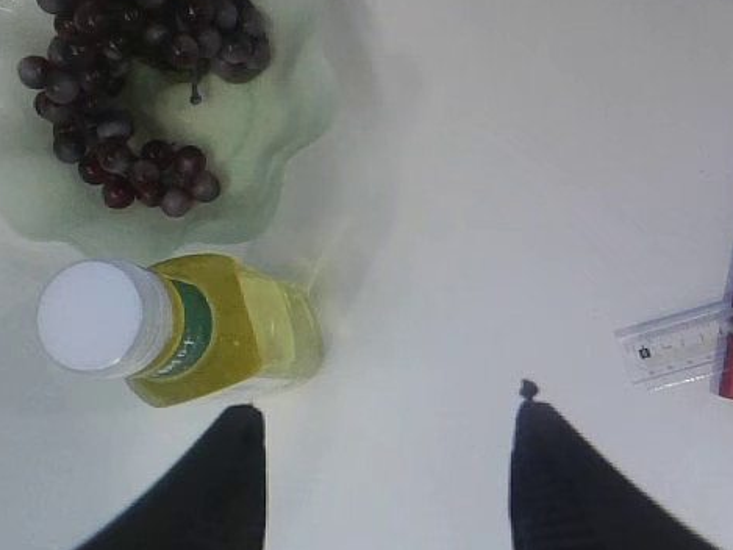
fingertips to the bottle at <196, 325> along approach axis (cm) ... 16.5
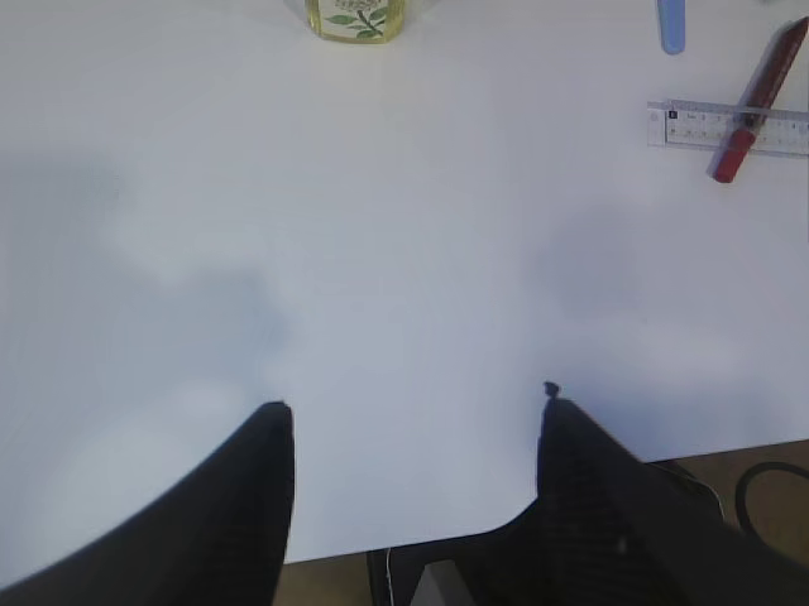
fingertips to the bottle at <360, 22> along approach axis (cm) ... 29.9
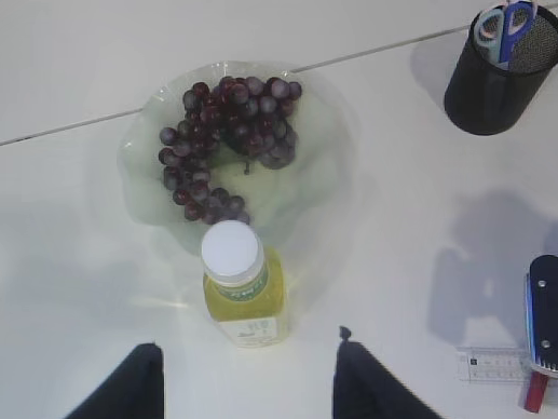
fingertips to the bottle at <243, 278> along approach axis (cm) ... 20.7
